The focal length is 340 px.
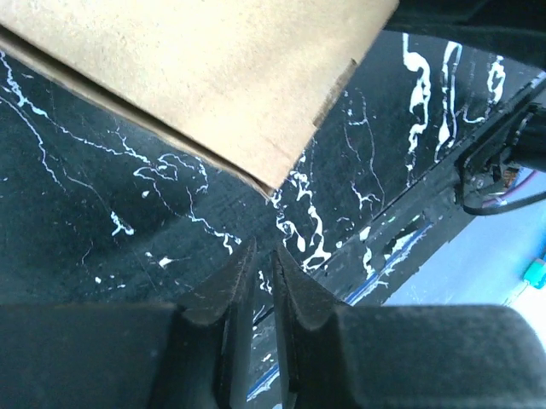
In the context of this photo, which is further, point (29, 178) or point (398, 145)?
point (398, 145)

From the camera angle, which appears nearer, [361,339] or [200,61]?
[361,339]

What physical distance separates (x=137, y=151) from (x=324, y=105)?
8.5 cm

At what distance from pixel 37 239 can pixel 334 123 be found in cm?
17.2

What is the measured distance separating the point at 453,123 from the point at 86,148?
287 mm

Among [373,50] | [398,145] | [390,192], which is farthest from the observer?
[390,192]

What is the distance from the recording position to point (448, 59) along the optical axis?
24.9cm

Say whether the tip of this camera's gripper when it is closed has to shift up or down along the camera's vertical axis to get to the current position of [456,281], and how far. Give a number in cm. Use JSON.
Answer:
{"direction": "down", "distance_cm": 8.7}

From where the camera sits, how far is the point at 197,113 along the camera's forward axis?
0.347 ft

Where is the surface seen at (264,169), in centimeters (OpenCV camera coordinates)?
(-0.1, -1.5, 12.9)

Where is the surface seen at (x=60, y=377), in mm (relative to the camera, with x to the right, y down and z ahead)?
(-18, 15, 29)

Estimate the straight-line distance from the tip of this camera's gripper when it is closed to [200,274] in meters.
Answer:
0.069

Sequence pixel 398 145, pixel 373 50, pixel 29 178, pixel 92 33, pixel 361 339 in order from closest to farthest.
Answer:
pixel 361 339
pixel 92 33
pixel 29 178
pixel 373 50
pixel 398 145

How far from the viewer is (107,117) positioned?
0.457 feet

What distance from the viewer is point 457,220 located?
379 mm

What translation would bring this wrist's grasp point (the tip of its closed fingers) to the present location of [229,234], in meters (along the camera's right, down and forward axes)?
(-0.020, -0.002, 0.053)

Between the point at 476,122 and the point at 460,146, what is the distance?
2.6cm

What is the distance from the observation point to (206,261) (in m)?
0.200

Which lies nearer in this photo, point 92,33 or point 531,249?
point 92,33

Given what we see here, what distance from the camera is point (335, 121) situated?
0.212 meters

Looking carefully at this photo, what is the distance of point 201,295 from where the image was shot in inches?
3.32

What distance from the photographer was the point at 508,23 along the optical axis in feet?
0.392

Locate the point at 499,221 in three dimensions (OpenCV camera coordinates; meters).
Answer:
(0.328, 0.020, 0.466)

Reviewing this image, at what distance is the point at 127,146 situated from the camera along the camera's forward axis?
14.8 cm

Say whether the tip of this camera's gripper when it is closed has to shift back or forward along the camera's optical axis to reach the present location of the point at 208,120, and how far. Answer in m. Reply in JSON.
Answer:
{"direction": "back", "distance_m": 0.041}

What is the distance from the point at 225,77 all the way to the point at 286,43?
0.082 ft

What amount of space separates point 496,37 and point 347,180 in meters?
0.129
